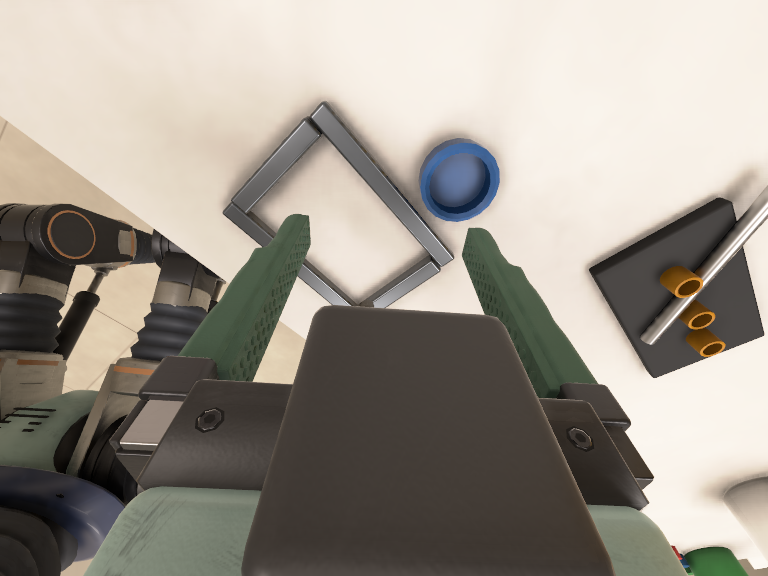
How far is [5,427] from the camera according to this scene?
16.92 inches

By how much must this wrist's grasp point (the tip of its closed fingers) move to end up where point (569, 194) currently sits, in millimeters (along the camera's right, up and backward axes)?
(111, 30, -27)

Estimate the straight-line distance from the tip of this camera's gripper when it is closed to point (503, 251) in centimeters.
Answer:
9.3

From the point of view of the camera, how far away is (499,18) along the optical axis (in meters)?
0.147

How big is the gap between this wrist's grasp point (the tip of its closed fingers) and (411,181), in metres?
0.045

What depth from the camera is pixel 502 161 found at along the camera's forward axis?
183 mm

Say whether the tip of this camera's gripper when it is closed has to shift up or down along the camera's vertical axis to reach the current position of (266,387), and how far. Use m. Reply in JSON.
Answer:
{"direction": "down", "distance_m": 0.047}

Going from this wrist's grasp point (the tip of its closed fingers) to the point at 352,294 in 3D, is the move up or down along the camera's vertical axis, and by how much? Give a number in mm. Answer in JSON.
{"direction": "down", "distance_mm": 32}

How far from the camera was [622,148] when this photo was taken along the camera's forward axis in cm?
17.8

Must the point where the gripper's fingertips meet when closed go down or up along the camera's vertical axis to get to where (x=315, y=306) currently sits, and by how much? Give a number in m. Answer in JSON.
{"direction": "down", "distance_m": 0.042}

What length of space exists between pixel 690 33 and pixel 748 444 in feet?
1.435

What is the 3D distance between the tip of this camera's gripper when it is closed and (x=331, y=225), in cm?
5.6

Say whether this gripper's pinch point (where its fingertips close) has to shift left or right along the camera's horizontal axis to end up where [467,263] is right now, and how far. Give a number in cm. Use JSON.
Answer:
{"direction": "right", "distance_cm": 4.0}

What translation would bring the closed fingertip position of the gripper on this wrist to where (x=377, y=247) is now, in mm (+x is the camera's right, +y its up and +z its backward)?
(-7, 0, -49)

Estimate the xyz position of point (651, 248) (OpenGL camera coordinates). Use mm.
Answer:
(170, 25, -202)

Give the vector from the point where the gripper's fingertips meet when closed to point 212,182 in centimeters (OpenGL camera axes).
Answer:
(-10.5, 3.6, -2.5)

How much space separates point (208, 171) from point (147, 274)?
1194 mm

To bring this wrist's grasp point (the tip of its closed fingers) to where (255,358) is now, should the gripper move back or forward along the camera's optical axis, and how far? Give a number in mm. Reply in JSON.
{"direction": "back", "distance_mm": 70}

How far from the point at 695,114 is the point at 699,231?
0.228 ft

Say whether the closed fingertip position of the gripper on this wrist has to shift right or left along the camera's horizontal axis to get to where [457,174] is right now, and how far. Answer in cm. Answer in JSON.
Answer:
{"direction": "right", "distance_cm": 4.1}
